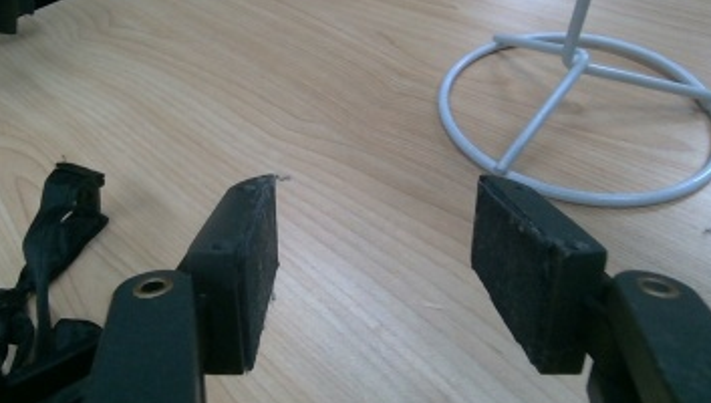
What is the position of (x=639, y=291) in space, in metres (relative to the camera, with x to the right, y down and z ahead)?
(0.044, 0.014, 0.069)

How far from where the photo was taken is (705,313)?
6.4 centimetres

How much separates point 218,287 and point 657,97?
0.250m

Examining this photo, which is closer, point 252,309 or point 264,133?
point 252,309

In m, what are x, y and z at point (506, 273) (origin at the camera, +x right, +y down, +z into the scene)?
(0.031, 0.014, 0.090)

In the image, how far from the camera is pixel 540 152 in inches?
8.36

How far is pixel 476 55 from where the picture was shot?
0.263 meters

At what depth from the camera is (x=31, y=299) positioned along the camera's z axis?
178 mm

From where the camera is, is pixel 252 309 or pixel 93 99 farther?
pixel 93 99

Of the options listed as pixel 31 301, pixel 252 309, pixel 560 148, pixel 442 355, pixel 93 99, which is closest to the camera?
pixel 252 309

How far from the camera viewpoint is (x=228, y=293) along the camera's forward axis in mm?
73

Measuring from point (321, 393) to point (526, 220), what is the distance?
9.9 centimetres

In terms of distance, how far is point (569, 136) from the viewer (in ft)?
0.716

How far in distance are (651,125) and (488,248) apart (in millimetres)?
173

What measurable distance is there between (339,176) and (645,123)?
154 millimetres

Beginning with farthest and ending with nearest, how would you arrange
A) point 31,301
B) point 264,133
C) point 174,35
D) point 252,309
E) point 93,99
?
point 174,35, point 93,99, point 264,133, point 31,301, point 252,309

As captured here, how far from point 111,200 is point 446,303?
0.167 m

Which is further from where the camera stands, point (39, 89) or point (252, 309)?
point (39, 89)

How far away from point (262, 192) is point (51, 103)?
0.845 ft

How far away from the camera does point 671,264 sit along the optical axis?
169 millimetres

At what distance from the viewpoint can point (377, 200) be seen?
0.657 feet

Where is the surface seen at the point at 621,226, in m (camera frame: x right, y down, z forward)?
(0.108, 0.010, 0.181)

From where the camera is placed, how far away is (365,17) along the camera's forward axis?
0.310 meters
